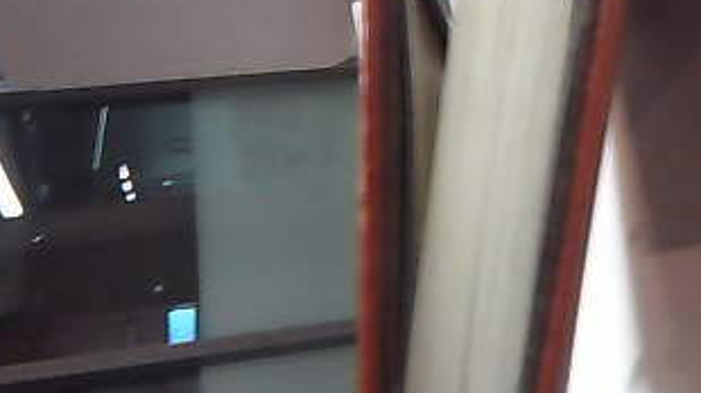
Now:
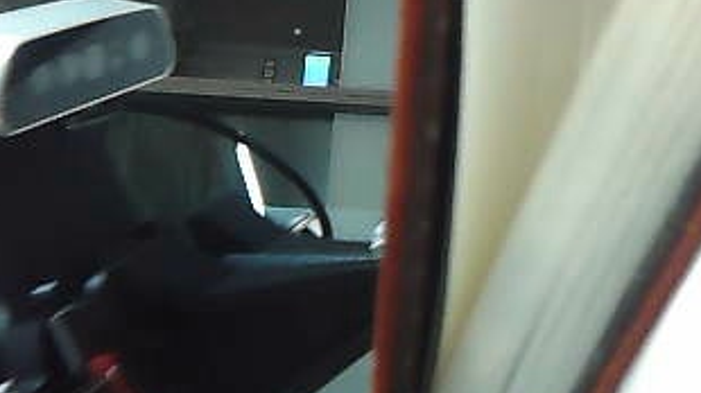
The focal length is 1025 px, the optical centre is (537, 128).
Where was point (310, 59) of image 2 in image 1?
[175, 315]
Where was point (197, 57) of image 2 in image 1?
[56, 336]
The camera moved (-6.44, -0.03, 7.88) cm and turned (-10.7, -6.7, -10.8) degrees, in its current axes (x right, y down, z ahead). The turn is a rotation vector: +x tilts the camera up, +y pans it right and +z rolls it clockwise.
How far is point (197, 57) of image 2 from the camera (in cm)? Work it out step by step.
Match in image 1: (56, 336)
Lens distortion: small
With the camera's turn undone = (56, 336) rotated by (10.7, 6.7, 10.8) degrees = (189, 61)
Parallax in x = 189 - 197 = -8 px, too small to triangulate
Estimated depth ≈ 358.2 cm
